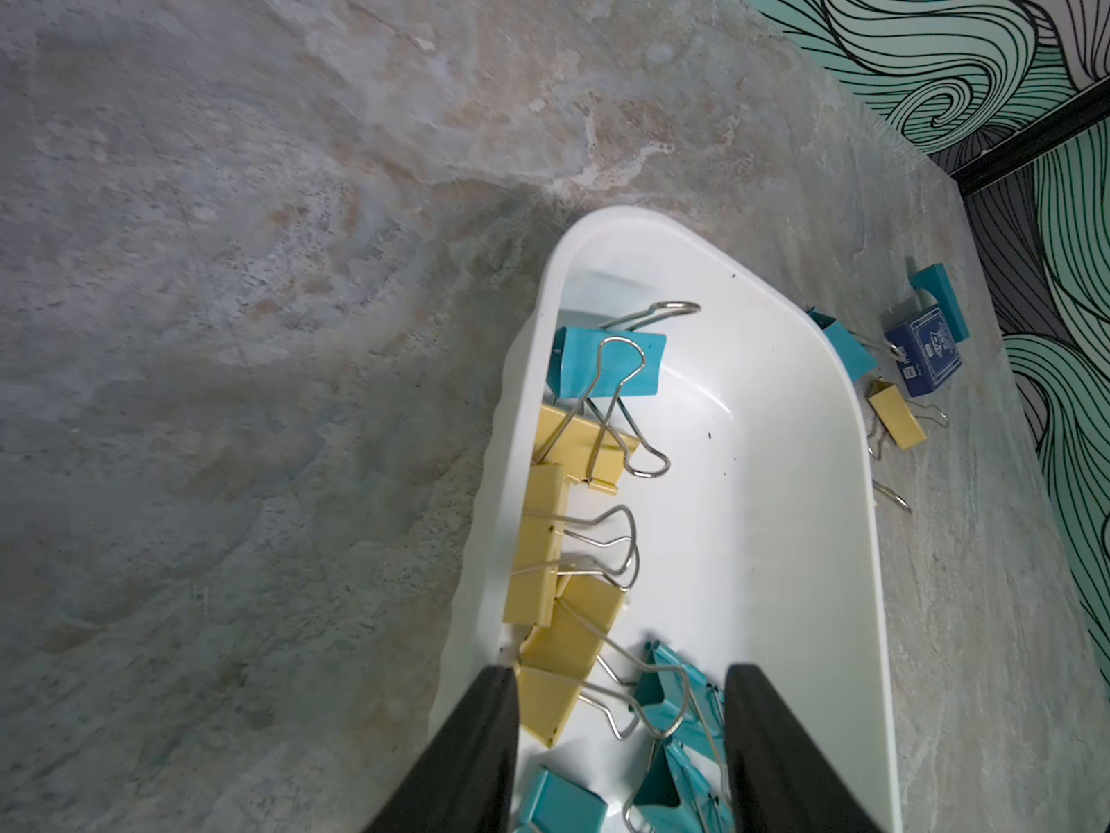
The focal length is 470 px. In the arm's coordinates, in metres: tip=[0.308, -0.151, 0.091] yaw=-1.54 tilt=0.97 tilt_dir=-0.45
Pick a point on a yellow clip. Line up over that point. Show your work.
Yellow clip: at (560, 649)
Spot straight below the gripper: (490, 659)
Offset right in the image: about 0.022 m
Offset up in the image: about 0.002 m
Image right, in the arm's axes = (cos(yaw), sin(yaw)) = (cos(-1.54), sin(-1.54)) = (0.031, -1.000)
Image up, in the arm's axes = (-sin(yaw), cos(yaw)) = (1.000, 0.031)
Move = offset right * image right + offset up * image up = 0.022 * (0.031, -1.000) + 0.002 * (1.000, 0.031) = (0.003, -0.022) m
New position = tip + move = (0.308, -0.151) + (0.003, -0.022) = (0.311, -0.173) m
Distance to move = sqrt(0.003^2 + (-0.022)^2) = 0.022 m
Lined up before the move (within 0.02 m)? 0.022 >= 0.02, so no
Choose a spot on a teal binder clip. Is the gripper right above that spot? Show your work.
Teal binder clip: at (662, 695)
Spot straight below the gripper: (490, 659)
Offset right in the image: about 0.066 m
Offset up in the image: about -0.015 m
Image right, in the arm's axes = (cos(yaw), sin(yaw)) = (cos(-1.54), sin(-1.54)) = (0.031, -1.000)
Image up, in the arm's axes = (-sin(yaw), cos(yaw)) = (1.000, 0.031)
Move = offset right * image right + offset up * image up = 0.066 * (0.031, -1.000) + (-0.015) * (1.000, 0.031) = (-0.013, -0.066) m
New position = tip + move = (0.308, -0.151) + (-0.013, -0.066) = (0.295, -0.217) m
Distance to move = sqrt((-0.013)^2 + (-0.066)^2) = 0.067 m
Lined up (within 0.02 m)? 0.067 >= 0.02, so no
